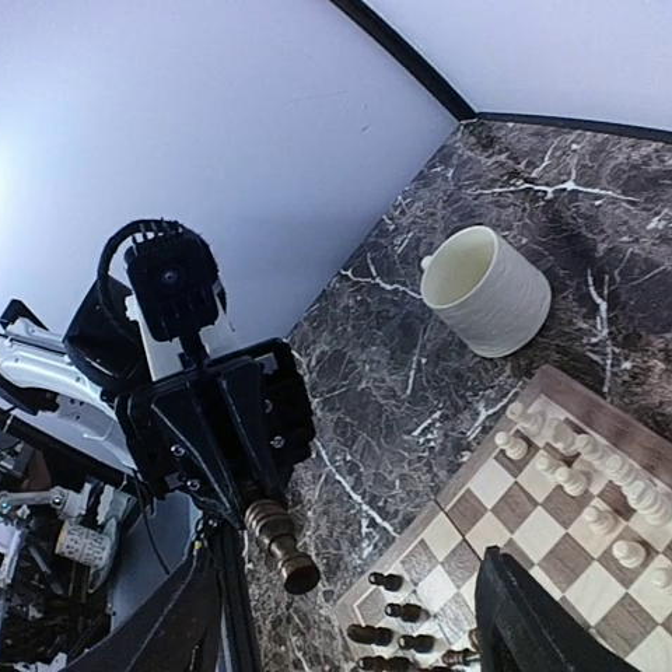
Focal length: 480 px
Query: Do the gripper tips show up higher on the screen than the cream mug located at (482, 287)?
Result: No
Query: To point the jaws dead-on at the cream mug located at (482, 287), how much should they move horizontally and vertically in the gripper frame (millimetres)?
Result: Right 110mm / down 41mm
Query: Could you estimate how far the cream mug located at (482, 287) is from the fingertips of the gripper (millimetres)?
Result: 323mm
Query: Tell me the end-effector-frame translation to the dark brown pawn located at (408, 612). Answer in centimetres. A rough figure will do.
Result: Right 5cm / down 24cm / forward 14cm
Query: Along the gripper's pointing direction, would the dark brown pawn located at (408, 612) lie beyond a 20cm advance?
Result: No
